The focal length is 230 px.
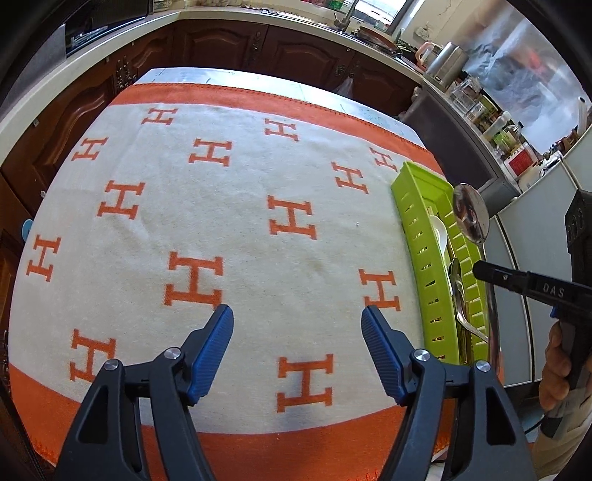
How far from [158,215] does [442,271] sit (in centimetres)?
28.5

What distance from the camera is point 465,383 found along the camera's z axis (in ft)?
0.19

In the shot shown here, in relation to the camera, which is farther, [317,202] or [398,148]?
[398,148]

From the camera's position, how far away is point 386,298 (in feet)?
0.72

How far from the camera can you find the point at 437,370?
0.202 feet

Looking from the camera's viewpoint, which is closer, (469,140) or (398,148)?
(398,148)

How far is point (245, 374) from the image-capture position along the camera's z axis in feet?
0.49

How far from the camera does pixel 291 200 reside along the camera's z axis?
0.23 metres

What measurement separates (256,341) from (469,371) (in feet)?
0.47

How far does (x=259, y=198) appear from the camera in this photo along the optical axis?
0.22 meters

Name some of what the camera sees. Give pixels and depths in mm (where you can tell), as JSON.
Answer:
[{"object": "steel spoon", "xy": [471, 218], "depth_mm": 175}, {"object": "orange-and-cream cloth", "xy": [228, 222], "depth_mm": 200}, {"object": "metal spoon", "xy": [457, 292], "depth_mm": 241}, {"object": "white spoon", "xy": [440, 234]}]

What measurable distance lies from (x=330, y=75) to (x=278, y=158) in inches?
32.87

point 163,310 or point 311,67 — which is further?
point 311,67

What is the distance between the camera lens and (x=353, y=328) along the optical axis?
0.19 metres

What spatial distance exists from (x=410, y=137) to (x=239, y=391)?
1.942 ft

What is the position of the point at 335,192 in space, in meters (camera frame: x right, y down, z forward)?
(0.048, -0.069, 0.261)

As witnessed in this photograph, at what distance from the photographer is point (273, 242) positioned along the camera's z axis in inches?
8.10

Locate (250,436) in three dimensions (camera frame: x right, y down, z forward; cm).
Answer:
(-3.3, 13.9, 12.7)
